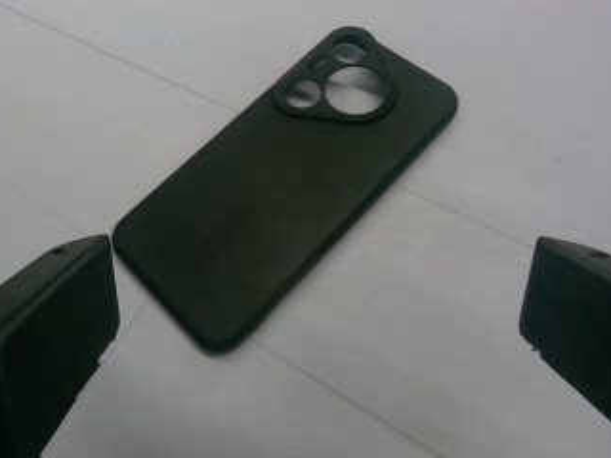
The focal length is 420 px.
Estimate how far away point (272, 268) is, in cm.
17.5
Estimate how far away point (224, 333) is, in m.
0.167
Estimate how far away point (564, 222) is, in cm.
17.9
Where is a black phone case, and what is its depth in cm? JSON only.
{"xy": [220, 241], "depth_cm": 18.1}
